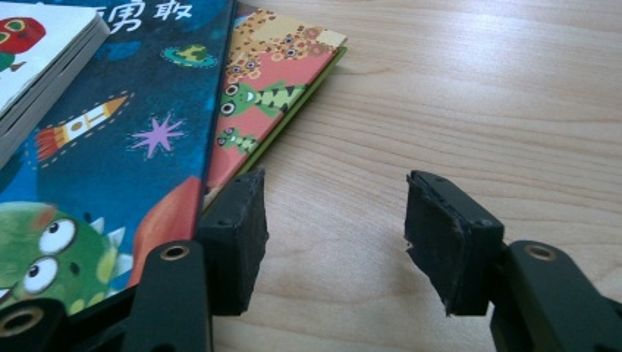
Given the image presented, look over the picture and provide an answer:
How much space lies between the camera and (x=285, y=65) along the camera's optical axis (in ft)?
0.499

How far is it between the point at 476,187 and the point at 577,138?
0.050m

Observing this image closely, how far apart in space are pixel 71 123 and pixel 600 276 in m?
0.214

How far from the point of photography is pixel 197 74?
0.143 m

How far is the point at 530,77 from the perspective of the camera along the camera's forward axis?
154 mm

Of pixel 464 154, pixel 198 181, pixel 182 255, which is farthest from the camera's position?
pixel 464 154

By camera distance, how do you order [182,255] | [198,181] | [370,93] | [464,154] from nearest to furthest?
1. [182,255]
2. [198,181]
3. [464,154]
4. [370,93]

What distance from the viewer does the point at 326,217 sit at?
13.3cm

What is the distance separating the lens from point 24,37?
6.07 inches

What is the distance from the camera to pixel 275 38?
0.162 m

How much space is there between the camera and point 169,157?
4.81 inches

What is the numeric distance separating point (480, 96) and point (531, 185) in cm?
4.9

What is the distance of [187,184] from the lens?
115mm

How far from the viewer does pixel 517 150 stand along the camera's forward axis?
0.445ft

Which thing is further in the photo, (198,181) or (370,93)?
(370,93)

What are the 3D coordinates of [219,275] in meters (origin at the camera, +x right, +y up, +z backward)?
(-0.021, -0.022, -0.072)

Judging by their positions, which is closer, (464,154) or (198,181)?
(198,181)

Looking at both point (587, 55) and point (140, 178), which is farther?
point (587, 55)

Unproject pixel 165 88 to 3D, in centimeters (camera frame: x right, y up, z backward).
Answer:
(-6.5, 3.9, -14.1)

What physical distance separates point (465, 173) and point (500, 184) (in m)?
0.014

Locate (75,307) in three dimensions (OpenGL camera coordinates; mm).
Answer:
(-72, -40, -97)

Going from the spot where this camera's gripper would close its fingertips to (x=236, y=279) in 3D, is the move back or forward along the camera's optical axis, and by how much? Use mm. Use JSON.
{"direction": "back", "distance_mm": 41}

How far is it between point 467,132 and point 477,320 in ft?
0.258

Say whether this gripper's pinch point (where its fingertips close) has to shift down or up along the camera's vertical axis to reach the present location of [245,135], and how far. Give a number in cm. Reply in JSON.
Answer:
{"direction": "up", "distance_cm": 2.3}

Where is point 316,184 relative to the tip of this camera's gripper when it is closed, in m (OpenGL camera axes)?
(-0.006, 0.003, -0.029)

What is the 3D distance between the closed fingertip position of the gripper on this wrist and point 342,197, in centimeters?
2.5
